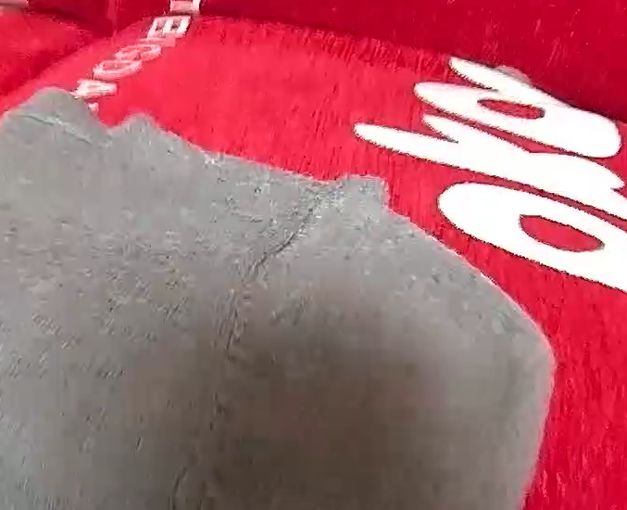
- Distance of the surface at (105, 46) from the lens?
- The surface at (105, 46) sits about 0.398 meters away.
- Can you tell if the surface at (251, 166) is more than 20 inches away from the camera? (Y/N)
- N.
